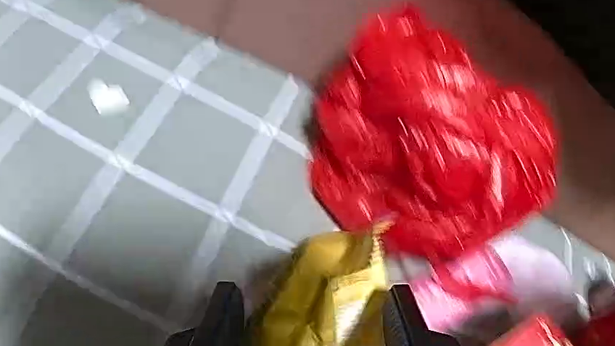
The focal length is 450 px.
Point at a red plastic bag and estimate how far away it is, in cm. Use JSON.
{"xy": [424, 144], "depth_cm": 18.2}
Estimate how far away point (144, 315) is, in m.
0.15
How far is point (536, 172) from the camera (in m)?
0.18
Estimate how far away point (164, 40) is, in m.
0.22
